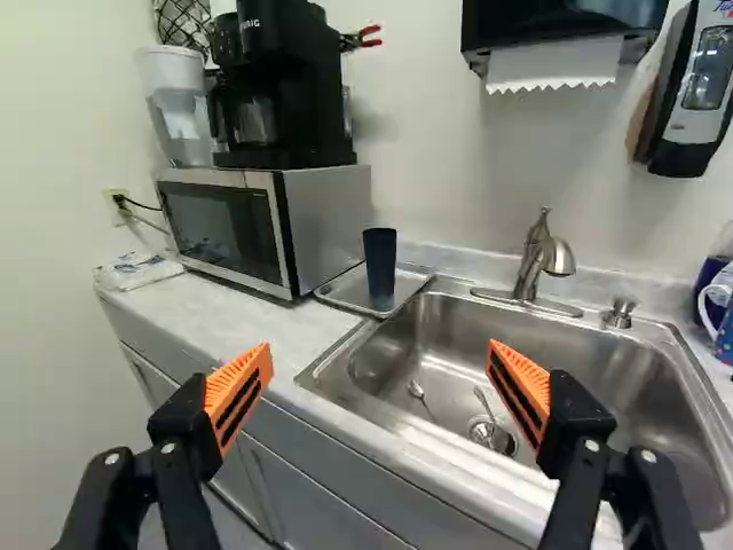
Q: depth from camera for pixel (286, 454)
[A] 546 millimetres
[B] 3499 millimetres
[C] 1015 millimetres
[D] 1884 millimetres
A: [A]
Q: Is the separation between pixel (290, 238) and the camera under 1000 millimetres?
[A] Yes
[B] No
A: [A]
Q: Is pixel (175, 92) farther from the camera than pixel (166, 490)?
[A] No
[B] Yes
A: [B]
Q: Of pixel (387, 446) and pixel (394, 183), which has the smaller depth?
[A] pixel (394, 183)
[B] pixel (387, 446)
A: [B]
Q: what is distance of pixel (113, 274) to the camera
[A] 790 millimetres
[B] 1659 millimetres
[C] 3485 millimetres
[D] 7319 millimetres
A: [A]
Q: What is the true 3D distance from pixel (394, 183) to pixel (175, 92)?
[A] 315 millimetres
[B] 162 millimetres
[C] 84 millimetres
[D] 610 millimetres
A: [D]
